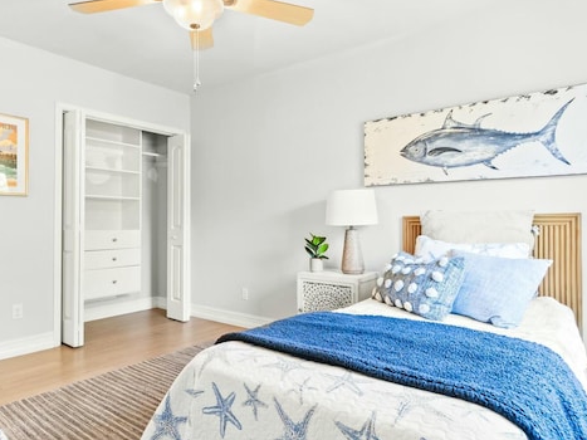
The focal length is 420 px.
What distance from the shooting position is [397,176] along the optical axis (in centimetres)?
331

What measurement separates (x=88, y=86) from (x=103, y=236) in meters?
1.59

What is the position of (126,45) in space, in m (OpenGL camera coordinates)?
(-1.39, 1.45, -3.50)

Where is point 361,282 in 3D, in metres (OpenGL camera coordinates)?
(0.51, -0.46, -3.20)

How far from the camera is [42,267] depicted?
3.66 meters

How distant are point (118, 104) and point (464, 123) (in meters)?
3.24

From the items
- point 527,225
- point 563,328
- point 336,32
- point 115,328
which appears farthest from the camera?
point 115,328

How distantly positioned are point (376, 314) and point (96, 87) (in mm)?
3410

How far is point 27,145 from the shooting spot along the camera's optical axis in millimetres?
3538

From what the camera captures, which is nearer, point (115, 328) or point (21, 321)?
point (21, 321)

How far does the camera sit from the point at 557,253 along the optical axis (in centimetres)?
269

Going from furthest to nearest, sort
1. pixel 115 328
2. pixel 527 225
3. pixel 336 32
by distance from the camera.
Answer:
pixel 115 328 > pixel 336 32 > pixel 527 225

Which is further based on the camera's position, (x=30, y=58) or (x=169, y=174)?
(x=169, y=174)

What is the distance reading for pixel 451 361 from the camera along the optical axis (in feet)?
4.85

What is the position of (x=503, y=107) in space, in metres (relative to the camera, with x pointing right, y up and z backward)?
(1.41, 0.76, -2.83)

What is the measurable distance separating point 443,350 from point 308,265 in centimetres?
237

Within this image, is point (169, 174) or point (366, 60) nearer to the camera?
point (366, 60)

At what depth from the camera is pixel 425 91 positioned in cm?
320

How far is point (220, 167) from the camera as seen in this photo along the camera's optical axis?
4599 millimetres

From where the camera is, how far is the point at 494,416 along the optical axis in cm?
113

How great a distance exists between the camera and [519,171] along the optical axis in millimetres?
2764

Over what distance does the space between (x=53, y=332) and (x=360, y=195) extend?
290 cm

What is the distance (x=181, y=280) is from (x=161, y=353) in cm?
123
